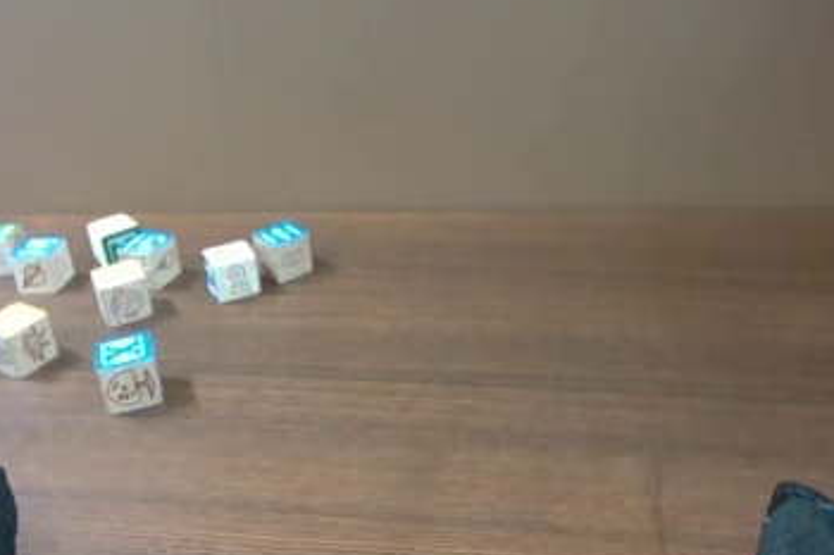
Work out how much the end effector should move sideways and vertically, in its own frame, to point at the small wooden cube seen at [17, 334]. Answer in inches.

8.6 left / 6.6 down

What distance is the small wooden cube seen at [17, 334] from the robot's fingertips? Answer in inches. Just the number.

16.3

